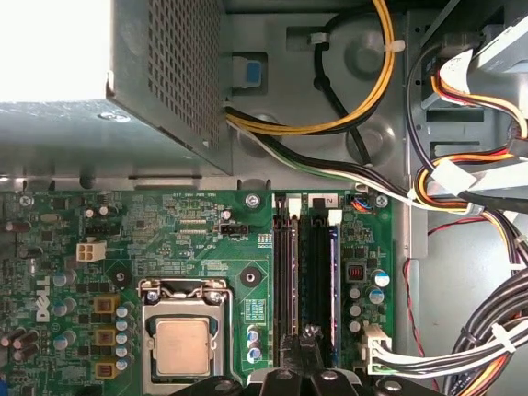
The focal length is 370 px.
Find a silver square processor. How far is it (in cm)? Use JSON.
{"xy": [183, 345], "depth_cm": 20.2}
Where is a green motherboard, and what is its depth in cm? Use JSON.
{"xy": [194, 231], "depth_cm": 20.8}
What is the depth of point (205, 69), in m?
0.149
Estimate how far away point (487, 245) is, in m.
0.218
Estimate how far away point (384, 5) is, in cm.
15.1
